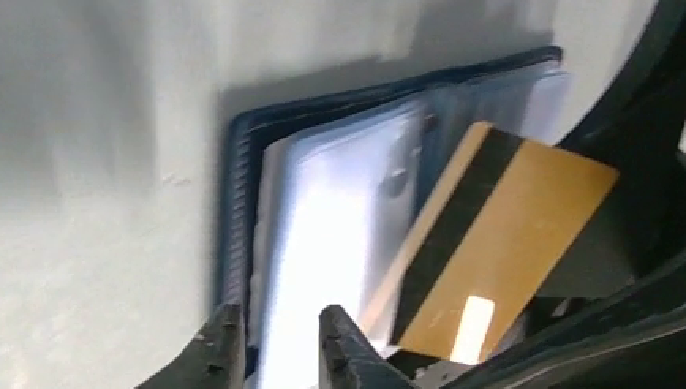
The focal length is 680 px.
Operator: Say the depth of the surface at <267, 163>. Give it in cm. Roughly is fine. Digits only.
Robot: 17
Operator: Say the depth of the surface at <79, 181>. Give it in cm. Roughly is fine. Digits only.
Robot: 14
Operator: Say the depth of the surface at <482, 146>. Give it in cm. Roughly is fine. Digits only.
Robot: 21
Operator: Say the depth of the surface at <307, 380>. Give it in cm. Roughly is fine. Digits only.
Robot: 22
